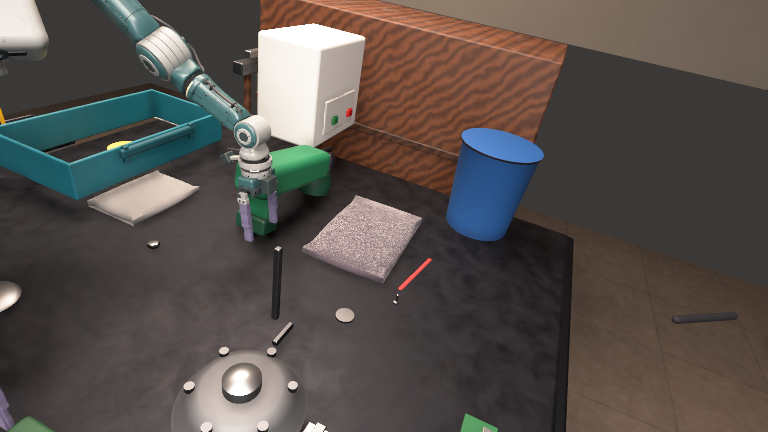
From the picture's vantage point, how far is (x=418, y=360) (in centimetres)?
84.5

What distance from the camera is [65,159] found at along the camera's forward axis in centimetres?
124.9

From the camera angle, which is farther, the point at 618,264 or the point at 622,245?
the point at 622,245

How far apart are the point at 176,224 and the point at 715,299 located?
119.91 inches

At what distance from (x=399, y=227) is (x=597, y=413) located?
1296 millimetres

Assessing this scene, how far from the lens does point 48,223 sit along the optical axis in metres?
1.003

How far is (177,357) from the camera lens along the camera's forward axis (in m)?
0.761

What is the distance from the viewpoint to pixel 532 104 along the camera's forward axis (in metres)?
1.384

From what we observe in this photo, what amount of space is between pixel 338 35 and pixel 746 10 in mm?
1587

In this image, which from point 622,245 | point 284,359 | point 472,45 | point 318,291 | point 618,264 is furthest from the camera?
point 622,245

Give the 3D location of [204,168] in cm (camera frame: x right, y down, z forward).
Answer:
(-56.1, -14.8, 133.8)

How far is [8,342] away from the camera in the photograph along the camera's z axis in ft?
2.400

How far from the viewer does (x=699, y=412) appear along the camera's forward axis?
1.880 m

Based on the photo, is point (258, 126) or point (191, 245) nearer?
point (258, 126)

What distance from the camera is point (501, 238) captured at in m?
1.282

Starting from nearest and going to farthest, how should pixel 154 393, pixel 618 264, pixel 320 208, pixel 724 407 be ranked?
pixel 154 393 → pixel 320 208 → pixel 724 407 → pixel 618 264

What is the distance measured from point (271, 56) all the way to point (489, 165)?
0.671 meters

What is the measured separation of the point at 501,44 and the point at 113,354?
4.412 feet

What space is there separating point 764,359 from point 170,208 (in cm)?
289.8

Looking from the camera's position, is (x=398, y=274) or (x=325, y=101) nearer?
(x=398, y=274)

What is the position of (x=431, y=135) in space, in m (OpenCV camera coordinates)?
(0.173, -0.294, 1.562)

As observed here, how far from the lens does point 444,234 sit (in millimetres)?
1248

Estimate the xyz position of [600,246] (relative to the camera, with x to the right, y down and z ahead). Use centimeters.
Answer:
(149.3, 21.0, 295.4)
